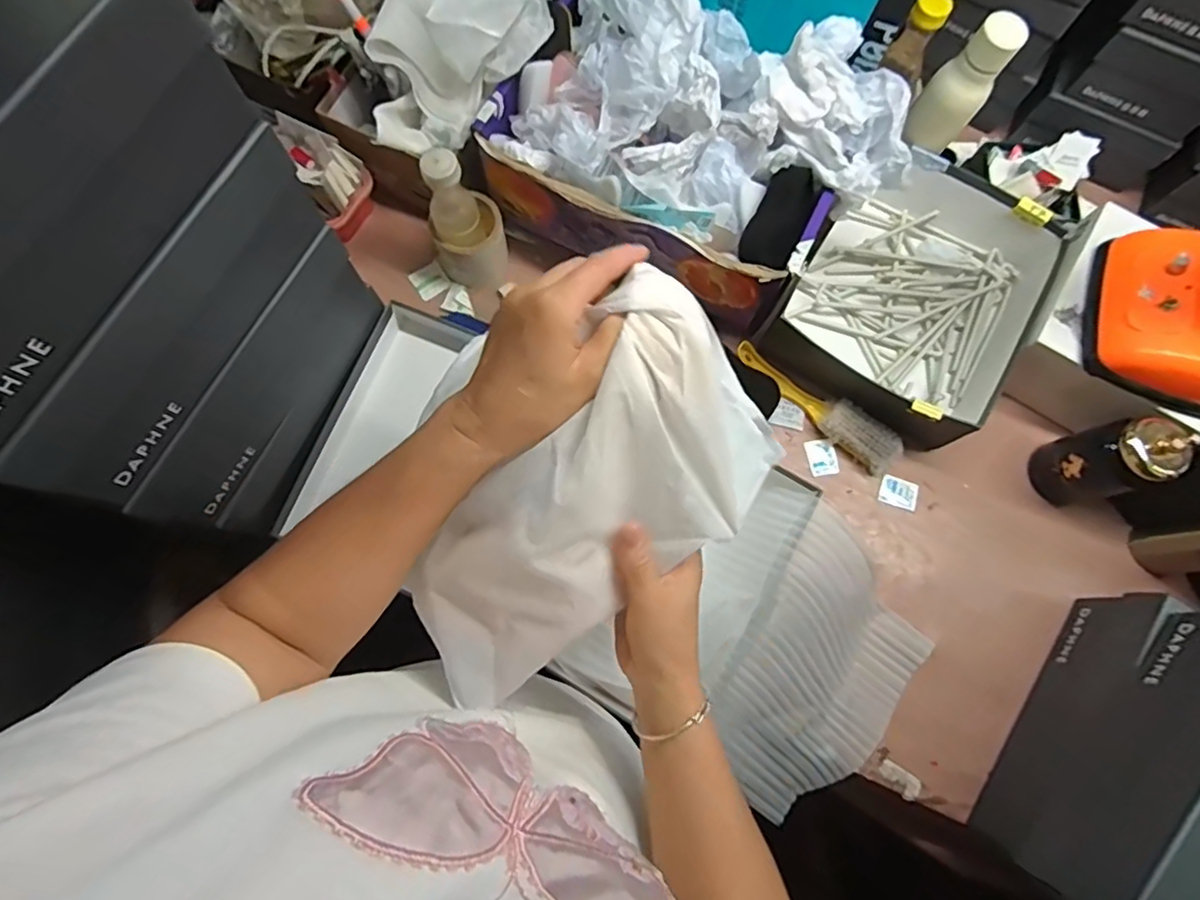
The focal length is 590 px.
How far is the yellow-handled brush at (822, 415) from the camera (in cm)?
73.2
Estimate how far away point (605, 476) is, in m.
0.298
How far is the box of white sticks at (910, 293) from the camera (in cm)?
73.8
